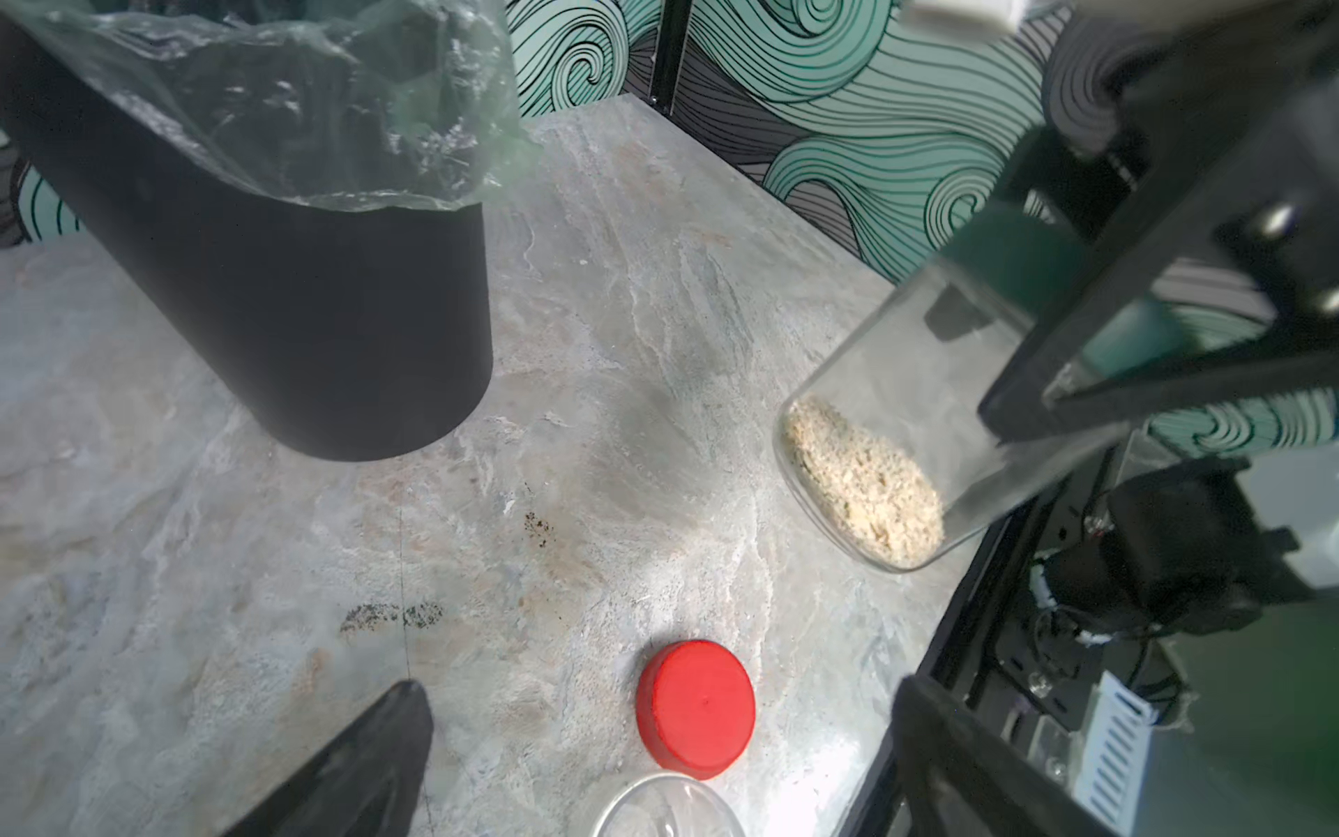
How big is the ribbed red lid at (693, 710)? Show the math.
Actual size ≈ 7.1 cm
Edges: (637, 710), (754, 710)
Size in the image = 754 - 637 = 117 px
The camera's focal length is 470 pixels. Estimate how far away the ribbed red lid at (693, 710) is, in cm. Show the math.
Depth = focal length · actual size / size in the image = 470 · 7.1 / 117 = 28.5 cm
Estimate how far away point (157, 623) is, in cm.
26.9
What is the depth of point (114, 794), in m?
0.230
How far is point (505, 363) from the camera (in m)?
0.415
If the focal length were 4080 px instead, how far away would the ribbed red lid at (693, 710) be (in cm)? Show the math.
Depth = focal length · actual size / size in the image = 4080 · 7.1 / 117 = 247.6 cm
